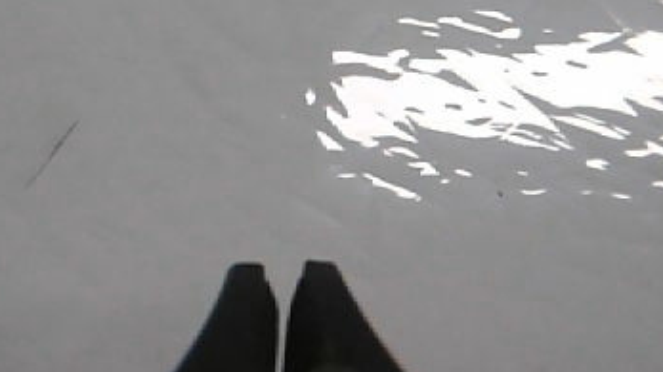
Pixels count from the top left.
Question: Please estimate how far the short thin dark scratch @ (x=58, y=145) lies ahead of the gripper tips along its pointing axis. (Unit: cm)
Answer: 8.2

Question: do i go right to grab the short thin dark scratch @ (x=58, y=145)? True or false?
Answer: False.

